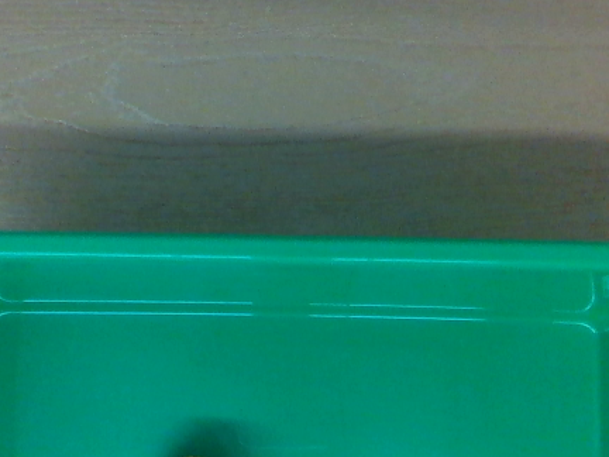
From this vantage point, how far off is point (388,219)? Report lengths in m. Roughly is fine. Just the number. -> 0.50
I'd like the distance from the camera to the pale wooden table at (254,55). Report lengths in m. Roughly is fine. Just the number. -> 0.51
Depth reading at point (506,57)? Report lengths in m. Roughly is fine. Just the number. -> 0.51
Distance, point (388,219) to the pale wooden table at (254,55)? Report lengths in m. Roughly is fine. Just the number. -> 0.12
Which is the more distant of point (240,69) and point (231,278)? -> point (240,69)
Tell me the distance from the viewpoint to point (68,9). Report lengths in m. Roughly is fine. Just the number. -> 0.51
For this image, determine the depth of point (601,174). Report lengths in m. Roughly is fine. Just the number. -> 0.51
